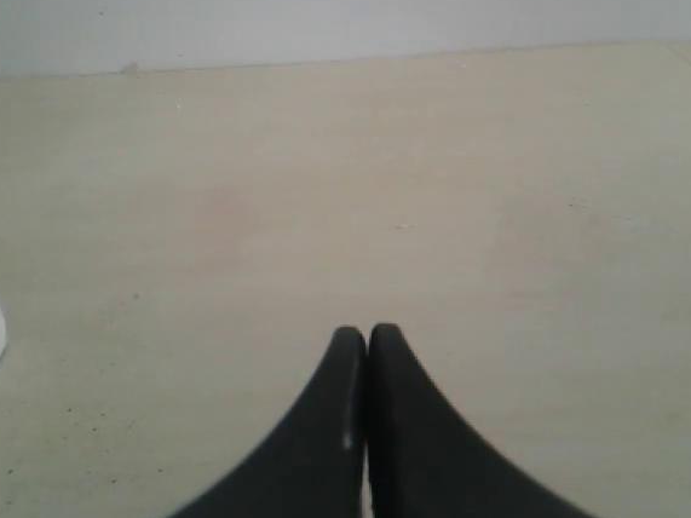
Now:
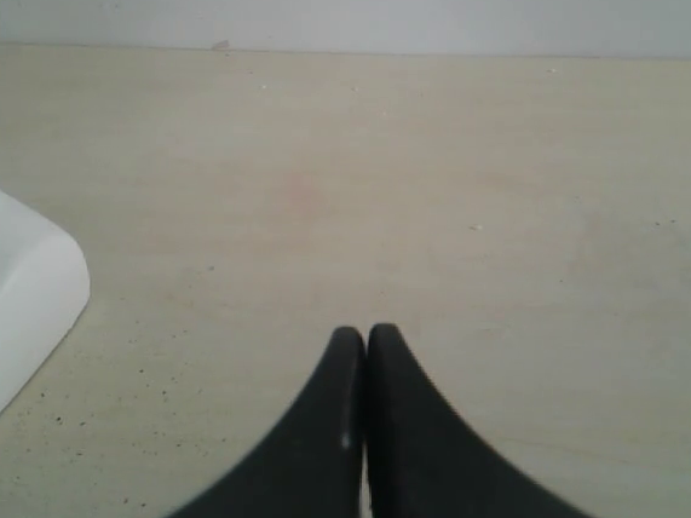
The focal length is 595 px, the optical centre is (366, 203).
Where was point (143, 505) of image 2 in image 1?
out of view
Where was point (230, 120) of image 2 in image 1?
[146, 143]
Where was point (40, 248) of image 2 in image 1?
out of view
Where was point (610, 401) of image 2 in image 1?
[537, 378]
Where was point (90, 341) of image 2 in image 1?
[11, 387]
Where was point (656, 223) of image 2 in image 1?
[568, 205]
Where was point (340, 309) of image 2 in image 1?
[273, 322]
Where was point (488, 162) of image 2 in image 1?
[408, 162]
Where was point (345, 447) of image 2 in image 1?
on the gripper
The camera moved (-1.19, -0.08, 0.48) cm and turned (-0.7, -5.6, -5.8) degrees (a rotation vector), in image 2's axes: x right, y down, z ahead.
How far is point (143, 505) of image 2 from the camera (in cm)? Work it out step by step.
In image 1: out of view, so can't triangulate
Depth ≈ 26.8 cm
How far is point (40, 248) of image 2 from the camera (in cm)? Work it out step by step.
In image 1: out of view, so can't triangulate
Depth ≈ 31.8 cm
